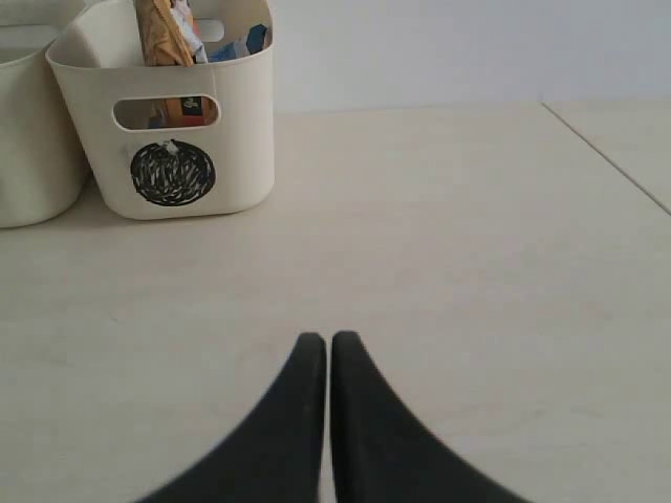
Does the spot at (589,219) fall at a range of less than 11 in from the camera? (Y/N)
N

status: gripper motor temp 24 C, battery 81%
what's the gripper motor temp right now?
24 C

Find the depth of the spot at (180,345).
14 in

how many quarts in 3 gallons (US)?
12 quarts

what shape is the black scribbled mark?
roughly a circle

Depth of the spot at (84,163) from the viewer?
20 in

Does the circle bin near (246,125) appear closer to the camera than the table near (608,156) in this picture? (Y/N)
Y

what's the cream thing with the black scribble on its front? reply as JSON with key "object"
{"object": "bin"}

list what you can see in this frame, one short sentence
There are two cream bins, some packets in one of them, a pale table and two dark gripper fingers.

